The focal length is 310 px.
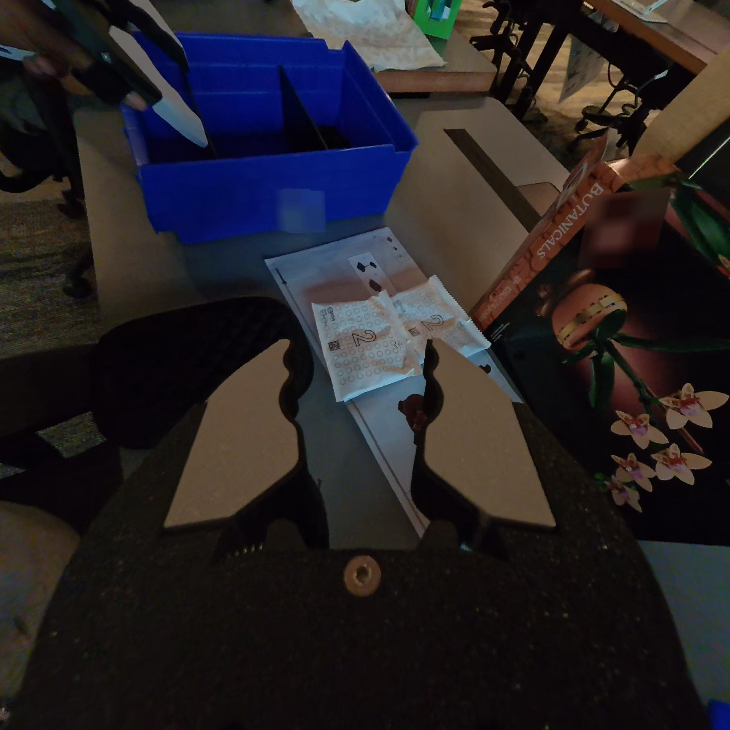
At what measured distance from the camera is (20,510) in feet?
0.823

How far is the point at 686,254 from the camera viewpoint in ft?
0.613

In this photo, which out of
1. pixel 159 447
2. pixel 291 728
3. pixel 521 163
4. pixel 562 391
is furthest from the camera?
pixel 521 163

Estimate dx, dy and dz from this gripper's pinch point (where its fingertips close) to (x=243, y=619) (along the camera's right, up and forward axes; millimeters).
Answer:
(-16, -47, -99)

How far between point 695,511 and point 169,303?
483 mm

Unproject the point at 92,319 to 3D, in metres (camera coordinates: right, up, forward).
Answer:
(-0.894, 0.148, 1.003)

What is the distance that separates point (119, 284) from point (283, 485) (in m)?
0.360

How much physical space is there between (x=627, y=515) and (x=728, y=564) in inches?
5.49

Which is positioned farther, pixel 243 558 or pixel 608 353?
pixel 608 353

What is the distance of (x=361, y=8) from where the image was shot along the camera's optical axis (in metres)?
0.575

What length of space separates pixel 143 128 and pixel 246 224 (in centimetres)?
19.4

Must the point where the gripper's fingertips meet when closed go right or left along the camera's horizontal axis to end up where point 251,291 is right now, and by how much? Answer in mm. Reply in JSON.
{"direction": "left", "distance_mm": 126}

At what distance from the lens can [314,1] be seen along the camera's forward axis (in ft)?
1.746

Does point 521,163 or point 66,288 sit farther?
point 66,288

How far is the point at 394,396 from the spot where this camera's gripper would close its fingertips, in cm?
17.8

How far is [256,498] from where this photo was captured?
2.54 inches

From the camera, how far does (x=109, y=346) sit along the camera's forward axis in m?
0.271

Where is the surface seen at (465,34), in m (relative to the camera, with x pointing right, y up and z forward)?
(0.819, 2.683, 2.485)

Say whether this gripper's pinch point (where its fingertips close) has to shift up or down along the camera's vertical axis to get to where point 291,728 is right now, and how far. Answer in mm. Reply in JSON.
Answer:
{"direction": "down", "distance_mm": 53}

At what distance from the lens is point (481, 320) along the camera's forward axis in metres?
0.364

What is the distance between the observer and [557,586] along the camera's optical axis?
0.052 metres

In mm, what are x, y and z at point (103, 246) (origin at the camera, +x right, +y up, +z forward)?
(-284, 129, 333)

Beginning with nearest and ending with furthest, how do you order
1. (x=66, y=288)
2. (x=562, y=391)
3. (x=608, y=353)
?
(x=608, y=353) < (x=562, y=391) < (x=66, y=288)

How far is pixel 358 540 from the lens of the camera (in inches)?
9.97

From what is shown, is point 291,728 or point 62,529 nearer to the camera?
point 291,728

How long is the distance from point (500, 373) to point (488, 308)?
0.244 feet

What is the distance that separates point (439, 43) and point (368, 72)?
1.402ft
